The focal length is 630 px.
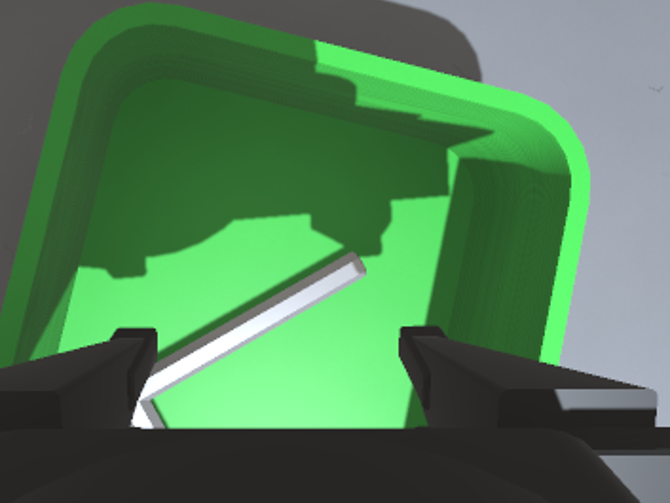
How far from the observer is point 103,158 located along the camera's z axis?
15.8 cm

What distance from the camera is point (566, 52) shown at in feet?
0.625

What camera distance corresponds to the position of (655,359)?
200 mm

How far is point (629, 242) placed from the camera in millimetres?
197

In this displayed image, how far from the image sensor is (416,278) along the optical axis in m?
0.180

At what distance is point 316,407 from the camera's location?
0.175 meters

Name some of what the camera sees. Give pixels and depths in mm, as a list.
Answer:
- hex key (243, 333): 163 mm
- tray (272, 194): 170 mm

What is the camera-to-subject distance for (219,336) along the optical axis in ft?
0.532

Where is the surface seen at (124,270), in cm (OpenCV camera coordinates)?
(-5.6, 0.5, 16.2)

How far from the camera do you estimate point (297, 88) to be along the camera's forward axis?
0.148m
